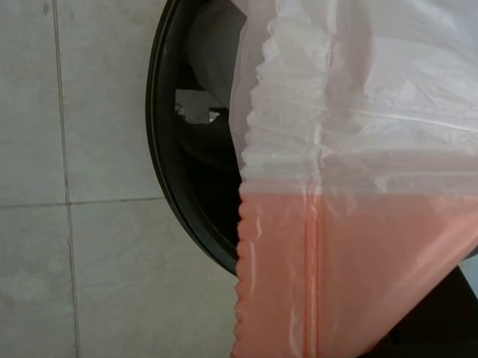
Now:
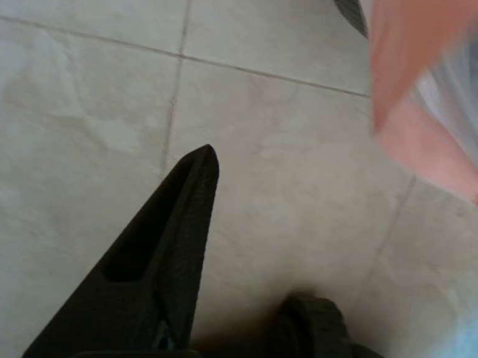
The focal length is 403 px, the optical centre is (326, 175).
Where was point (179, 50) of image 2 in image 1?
[65, 199]
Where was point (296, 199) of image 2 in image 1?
[212, 298]
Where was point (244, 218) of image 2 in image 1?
[166, 331]
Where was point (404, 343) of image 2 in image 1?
out of view
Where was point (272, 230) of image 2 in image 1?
[197, 335]
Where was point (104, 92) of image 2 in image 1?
[3, 252]
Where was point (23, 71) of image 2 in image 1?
out of view
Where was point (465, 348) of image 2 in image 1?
out of view
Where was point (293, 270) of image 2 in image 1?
out of view
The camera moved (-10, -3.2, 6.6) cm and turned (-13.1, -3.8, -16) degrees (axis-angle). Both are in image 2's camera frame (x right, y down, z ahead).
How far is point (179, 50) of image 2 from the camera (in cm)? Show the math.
Match in image 1: (65, 199)
Lens distortion: small
Without the rotation = (65, 199) rotated by (13.1, 3.8, 16) degrees = (110, 39)
Shift in x = 110 - 179 = -69 px
Pixels from centre = 110 - 326 = -216 px
Depth = (focal length * move right - pixels from centre * move ahead) / shift = (403 * (-10) - (-216) * 6.6) / (-69) = (-4030 - (-1425.6)) / (-69) = -2604.4 / (-69) = 37.7 cm
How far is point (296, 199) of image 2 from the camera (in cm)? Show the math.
Match in image 1: (212, 298)
Lens distortion: small
Without the rotation = (212, 298) rotated by (13.1, 3.8, 16) degrees = (228, 172)
Shift in x = 228 - 296 = -68 px
Pixels from centre = 228 - 326 = -98 px
Depth = (focal length * move right - pixels from centre * move ahead) / shift = (403 * (-10) - (-98) * 6.6) / (-68) = (-4030 - (-646.8)) / (-68) = -3383.2 / (-68) = 49.8 cm
